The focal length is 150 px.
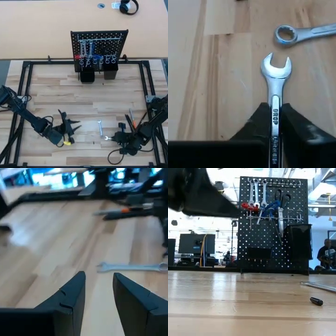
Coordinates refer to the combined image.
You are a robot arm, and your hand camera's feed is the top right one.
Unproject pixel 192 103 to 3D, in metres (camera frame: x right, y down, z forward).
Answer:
(-0.032, 0.010, 0.083)

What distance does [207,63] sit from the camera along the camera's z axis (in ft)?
0.293

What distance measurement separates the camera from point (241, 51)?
91 mm

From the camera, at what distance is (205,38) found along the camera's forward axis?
0.094m

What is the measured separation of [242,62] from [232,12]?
3.6cm

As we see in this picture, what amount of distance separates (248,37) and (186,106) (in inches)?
2.13

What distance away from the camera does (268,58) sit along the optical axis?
8.8 centimetres

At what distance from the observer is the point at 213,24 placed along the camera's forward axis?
9.7cm

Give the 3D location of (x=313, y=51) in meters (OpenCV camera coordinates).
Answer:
(0.038, -0.020, 0.090)

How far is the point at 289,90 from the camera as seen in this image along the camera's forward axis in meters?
0.084

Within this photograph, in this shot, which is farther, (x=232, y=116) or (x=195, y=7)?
(x=195, y=7)

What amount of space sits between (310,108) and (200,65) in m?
0.067

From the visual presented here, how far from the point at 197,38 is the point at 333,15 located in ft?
0.294

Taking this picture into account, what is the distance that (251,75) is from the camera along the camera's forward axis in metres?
0.087

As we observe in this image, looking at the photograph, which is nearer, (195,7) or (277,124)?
(277,124)

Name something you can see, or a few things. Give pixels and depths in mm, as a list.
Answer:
- small silver wrench (277, 70): 85 mm

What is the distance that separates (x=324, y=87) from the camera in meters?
0.084
